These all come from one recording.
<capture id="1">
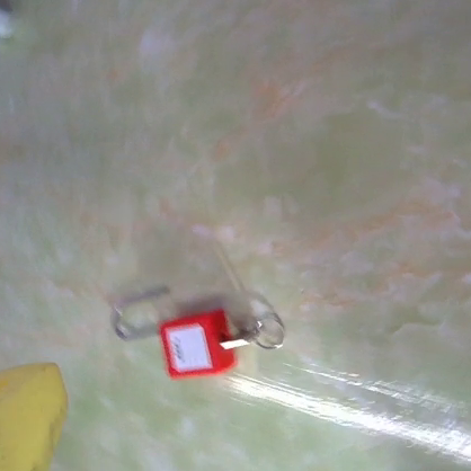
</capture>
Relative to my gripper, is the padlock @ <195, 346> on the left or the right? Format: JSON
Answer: {"estimate": "left"}
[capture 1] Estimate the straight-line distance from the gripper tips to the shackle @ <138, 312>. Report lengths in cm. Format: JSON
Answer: {"estimate_cm": 26.9}
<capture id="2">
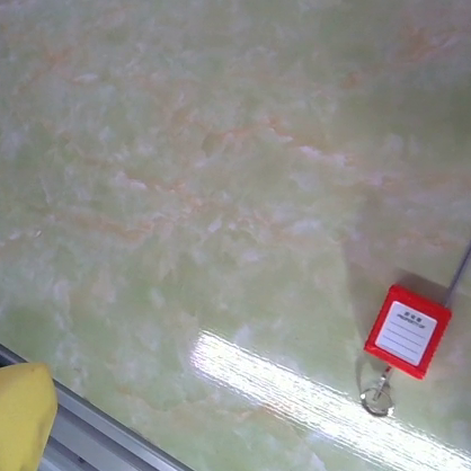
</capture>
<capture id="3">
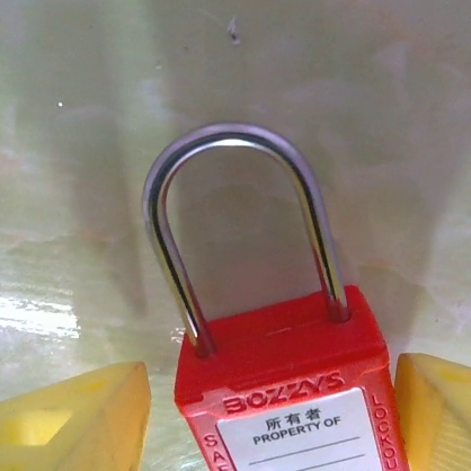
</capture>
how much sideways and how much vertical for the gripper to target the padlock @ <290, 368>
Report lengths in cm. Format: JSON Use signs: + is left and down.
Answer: {"left_cm": -0.3, "down_cm": -1.4}
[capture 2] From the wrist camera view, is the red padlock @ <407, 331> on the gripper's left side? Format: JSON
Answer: {"estimate": false}
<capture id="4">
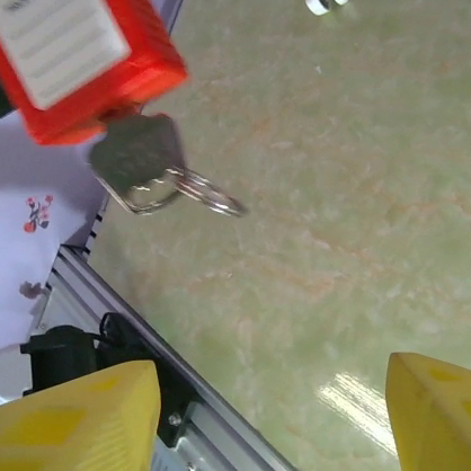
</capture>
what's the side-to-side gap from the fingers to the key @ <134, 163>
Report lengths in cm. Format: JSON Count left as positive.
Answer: {"left_cm": 3.3}
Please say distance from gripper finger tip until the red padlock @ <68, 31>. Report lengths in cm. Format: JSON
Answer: {"estimate_cm": 8.8}
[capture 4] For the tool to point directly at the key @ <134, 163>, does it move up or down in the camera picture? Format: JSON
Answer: {"estimate": "up"}
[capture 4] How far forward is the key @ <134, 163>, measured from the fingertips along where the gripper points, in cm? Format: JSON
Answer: {"estimate_cm": 3.3}
